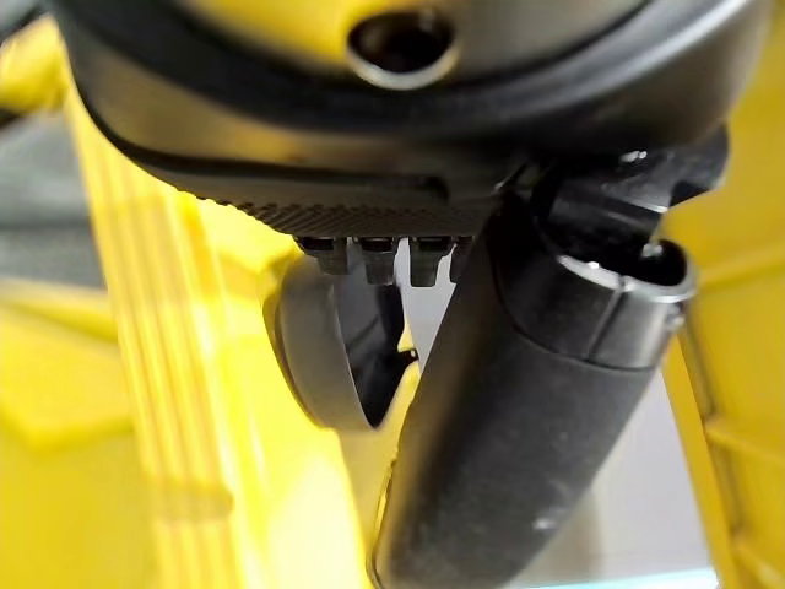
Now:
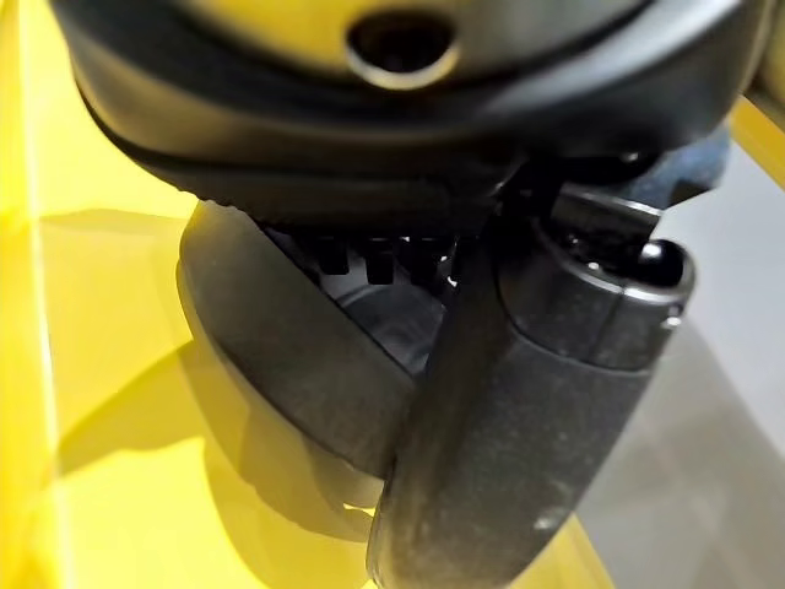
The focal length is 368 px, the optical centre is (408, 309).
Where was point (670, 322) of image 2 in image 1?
on the gripper
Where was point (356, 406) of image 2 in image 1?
[349, 380]
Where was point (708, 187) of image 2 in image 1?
on the gripper
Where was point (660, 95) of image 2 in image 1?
on the gripper
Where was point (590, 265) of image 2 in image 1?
on the gripper
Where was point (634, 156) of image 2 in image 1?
on the gripper
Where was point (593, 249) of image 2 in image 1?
on the gripper
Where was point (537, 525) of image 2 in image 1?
on the gripper
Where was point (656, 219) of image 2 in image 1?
on the gripper
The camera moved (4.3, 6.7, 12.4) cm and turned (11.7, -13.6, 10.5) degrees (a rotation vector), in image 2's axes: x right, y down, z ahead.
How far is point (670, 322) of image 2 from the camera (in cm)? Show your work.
Match in image 1: it moves with the camera, so can't triangulate
Depth ≈ 5.2 cm
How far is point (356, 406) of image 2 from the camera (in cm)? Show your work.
Match in image 1: (349, 380)
Lens distortion: small
Without the rotation = (349, 380) rotated by (-11.7, 13.6, -10.5) degrees = (458, 464)
Parallax in x = 458 - 356 = 102 px
Pixels from centre = 458 - 408 = 50 px
Depth = (focal length × move right - pixels from centre × move ahead) / parallax = (368 × 4.3 - 50 × 12.4) / 102 = (1582.4 - 620) / 102 = 962.4 / 102 = 9.4 cm
